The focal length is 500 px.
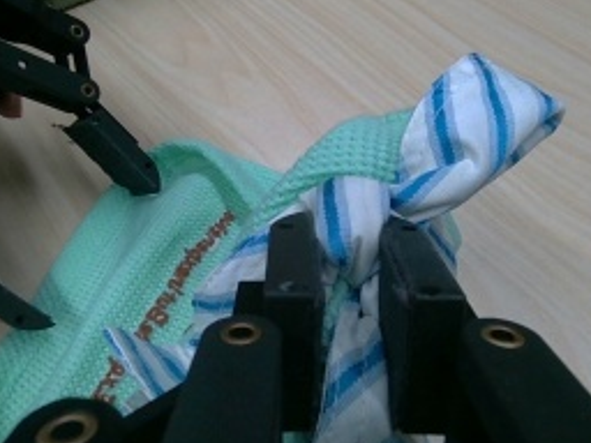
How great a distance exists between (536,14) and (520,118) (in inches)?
8.88

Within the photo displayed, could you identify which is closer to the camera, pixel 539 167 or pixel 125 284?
pixel 125 284

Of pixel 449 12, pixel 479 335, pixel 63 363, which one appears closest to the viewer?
pixel 479 335

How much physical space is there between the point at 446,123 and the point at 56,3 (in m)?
0.276

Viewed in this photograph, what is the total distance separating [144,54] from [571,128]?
0.226 meters

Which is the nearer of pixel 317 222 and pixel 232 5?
pixel 317 222

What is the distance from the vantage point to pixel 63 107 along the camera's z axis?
7.59 inches

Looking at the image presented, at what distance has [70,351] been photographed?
18.3cm

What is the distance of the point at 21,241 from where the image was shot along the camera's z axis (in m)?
0.215

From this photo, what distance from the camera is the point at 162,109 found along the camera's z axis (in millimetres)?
256

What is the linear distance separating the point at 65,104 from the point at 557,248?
0.203m

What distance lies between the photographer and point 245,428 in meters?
0.053

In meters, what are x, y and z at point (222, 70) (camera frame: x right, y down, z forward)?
(-0.039, -0.082, 0.270)

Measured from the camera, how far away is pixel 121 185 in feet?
0.724

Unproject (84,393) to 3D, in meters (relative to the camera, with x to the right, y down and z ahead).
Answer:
(-0.074, 0.060, 0.176)

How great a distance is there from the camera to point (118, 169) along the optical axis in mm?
211

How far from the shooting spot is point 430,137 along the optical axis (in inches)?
4.42

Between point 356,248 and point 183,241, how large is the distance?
0.412ft

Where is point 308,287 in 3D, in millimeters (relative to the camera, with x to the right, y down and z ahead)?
(2, 10, 77)

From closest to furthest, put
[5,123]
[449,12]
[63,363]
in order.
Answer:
[63,363] < [5,123] < [449,12]

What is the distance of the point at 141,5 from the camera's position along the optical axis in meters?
0.306

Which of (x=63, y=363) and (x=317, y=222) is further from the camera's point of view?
(x=63, y=363)

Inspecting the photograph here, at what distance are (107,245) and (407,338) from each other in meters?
0.166
